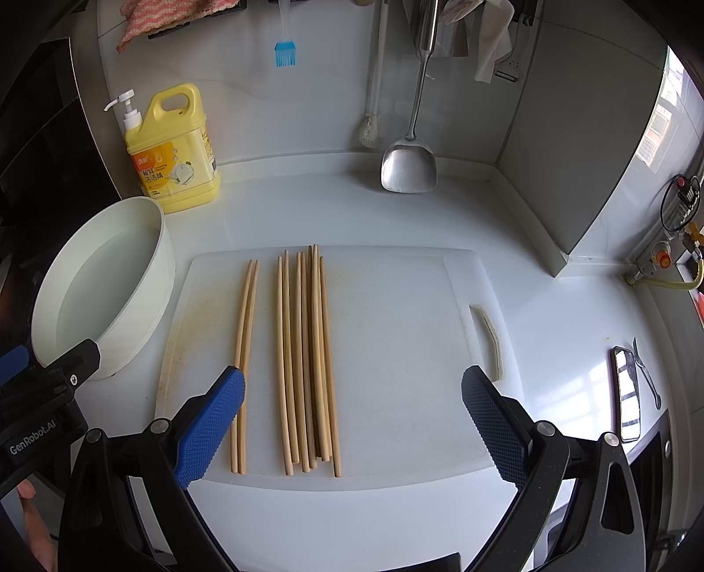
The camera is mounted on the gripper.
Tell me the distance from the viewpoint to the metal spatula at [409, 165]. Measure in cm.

38.8 cm.

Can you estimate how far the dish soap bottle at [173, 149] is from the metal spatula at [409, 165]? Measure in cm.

37.3 cm.

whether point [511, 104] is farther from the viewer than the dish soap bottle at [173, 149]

Yes.

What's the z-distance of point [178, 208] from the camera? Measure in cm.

38.4 cm.

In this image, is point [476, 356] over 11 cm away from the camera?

Yes.

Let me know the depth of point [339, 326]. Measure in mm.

277 mm.

